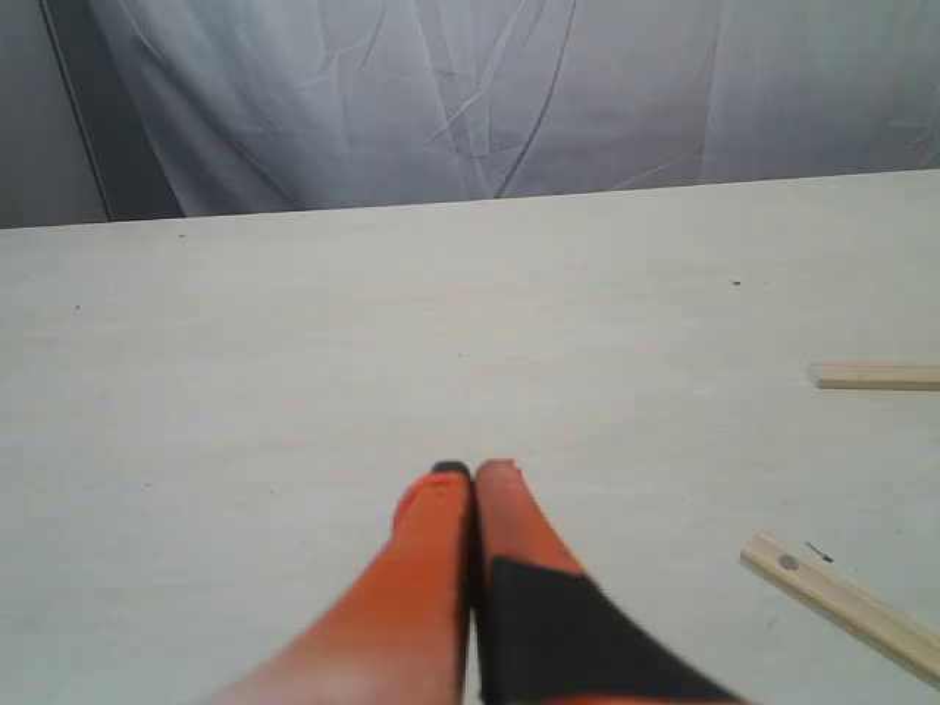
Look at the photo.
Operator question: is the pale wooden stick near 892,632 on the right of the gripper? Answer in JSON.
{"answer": true}
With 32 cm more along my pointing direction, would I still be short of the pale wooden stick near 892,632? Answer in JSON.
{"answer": false}
